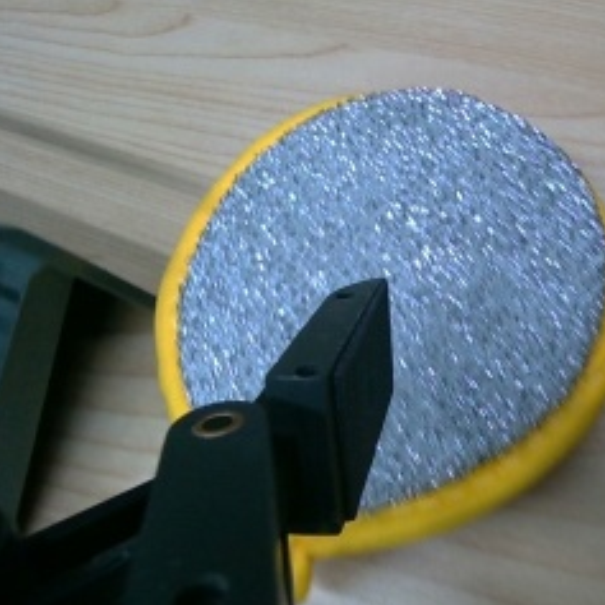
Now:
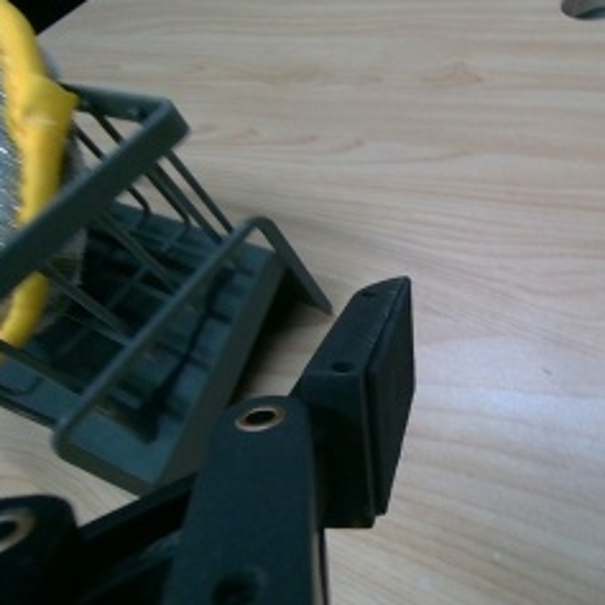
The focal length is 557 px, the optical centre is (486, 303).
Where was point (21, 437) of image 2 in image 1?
out of view
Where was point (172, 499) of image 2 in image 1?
on the gripper
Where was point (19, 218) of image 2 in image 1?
out of view
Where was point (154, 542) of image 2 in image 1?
on the gripper
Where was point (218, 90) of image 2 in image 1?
out of view
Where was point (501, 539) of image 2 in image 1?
out of view
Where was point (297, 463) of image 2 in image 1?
on the gripper
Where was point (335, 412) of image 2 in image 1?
on the gripper
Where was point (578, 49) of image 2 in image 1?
out of view
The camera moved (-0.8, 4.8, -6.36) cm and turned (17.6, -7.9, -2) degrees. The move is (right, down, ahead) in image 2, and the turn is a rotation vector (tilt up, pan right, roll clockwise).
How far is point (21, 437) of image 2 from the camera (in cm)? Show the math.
In image 1: out of view, so can't triangulate
Estimated depth ≈ 23.2 cm
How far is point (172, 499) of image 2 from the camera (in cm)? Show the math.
In image 1: it moves with the camera, so can't triangulate
Estimated depth ≈ 6.7 cm
